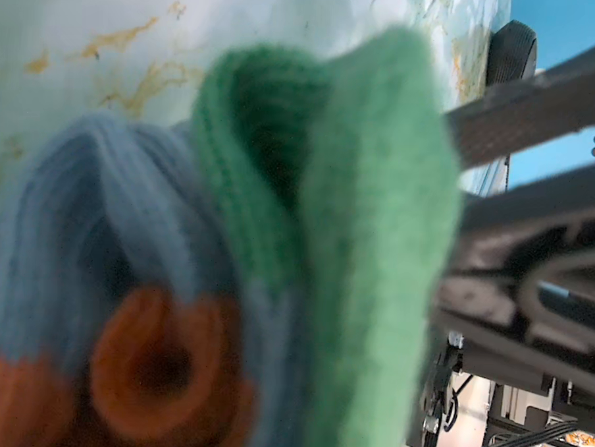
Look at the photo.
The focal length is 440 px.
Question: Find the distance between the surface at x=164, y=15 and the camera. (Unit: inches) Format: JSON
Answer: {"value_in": 3.2}

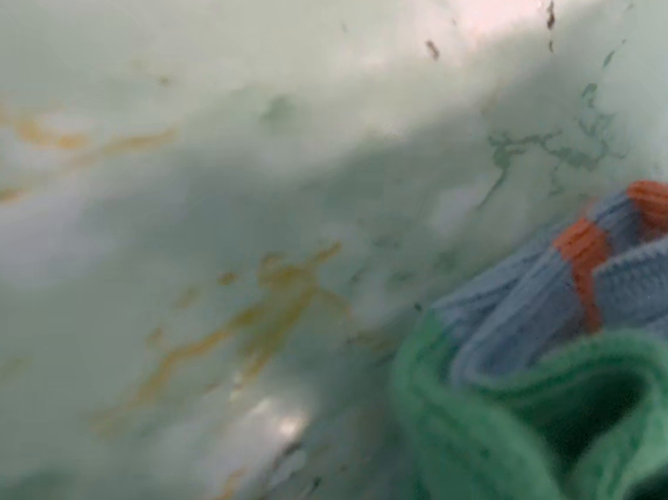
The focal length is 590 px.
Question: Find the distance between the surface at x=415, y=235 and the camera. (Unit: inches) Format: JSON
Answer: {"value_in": 3.2}

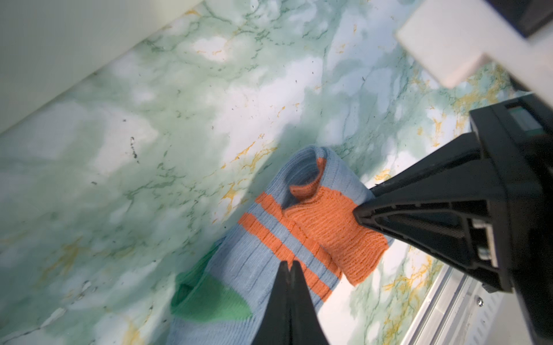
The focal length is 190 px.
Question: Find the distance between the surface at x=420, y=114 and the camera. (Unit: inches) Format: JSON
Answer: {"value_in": 8.4}

